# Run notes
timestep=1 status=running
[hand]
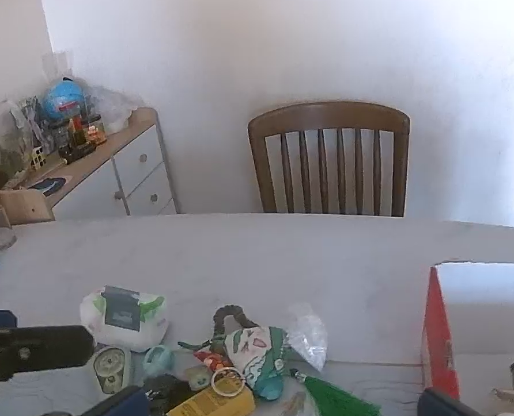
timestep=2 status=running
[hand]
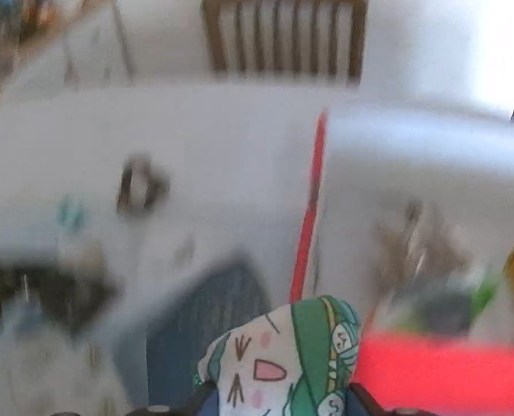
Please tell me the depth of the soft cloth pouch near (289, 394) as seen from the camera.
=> ~12.0 cm
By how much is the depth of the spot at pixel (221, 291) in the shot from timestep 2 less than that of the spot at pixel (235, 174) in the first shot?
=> 107.9 cm
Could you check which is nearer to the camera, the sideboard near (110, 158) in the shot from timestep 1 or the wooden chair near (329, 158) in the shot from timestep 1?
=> the sideboard
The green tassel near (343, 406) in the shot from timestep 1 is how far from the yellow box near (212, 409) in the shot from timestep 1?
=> ~12.1 cm
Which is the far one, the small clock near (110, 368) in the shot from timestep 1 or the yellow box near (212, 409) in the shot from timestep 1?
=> the small clock
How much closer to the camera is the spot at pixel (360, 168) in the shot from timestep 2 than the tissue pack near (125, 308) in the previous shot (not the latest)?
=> 7.5 cm
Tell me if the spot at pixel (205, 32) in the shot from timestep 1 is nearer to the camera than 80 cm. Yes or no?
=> no
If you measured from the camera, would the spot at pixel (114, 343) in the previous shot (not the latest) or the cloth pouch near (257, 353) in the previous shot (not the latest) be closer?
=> the cloth pouch near (257, 353) in the previous shot (not the latest)
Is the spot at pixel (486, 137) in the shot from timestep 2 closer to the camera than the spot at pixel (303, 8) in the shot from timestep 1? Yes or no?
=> yes
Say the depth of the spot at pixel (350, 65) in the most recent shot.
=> ~119.7 cm
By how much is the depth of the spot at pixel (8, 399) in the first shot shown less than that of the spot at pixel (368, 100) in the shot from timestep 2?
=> 17.2 cm
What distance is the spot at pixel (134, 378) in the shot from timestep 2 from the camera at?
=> ~31.2 cm
